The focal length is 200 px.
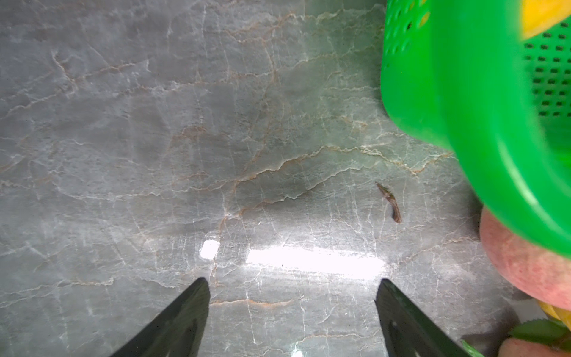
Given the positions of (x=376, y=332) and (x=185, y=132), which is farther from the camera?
(x=376, y=332)

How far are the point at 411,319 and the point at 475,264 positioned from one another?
144 mm

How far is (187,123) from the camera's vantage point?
0.122 metres

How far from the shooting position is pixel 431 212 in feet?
0.488

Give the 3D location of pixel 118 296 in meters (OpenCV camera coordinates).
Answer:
(-0.117, 0.076, 0.135)

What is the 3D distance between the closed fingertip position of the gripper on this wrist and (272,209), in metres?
0.052

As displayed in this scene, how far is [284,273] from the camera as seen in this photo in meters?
0.145

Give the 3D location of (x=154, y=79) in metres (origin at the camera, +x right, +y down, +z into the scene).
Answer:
(-0.079, -0.053, 0.116)

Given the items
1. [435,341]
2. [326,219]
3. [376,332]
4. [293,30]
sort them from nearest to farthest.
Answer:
[435,341]
[293,30]
[326,219]
[376,332]

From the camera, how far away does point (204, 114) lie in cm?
12.2

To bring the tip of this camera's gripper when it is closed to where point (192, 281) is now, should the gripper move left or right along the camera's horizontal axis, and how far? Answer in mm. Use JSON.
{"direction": "left", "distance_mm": 68}

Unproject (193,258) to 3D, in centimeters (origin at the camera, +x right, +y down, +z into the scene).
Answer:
(-6.5, 5.3, 13.6)

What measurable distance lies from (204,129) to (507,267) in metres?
0.201

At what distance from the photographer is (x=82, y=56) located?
11.1 centimetres

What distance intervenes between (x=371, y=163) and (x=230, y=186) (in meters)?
0.096

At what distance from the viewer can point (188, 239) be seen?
0.134m

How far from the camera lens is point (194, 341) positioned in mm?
88

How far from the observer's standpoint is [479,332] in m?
0.174

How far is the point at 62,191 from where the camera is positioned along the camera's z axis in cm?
12.1

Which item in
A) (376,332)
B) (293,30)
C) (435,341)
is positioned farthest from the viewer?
(376,332)

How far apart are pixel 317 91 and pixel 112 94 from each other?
121mm

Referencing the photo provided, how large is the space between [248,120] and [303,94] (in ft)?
0.124

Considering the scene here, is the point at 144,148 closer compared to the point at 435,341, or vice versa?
the point at 435,341

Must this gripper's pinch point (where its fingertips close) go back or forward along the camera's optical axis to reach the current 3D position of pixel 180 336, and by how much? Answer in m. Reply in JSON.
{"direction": "back", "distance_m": 0.017}

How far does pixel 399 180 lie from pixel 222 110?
12.8 centimetres

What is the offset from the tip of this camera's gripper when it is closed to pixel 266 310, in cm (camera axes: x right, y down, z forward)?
(-1.7, 4.3, 5.3)

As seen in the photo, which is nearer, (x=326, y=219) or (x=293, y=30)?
(x=293, y=30)
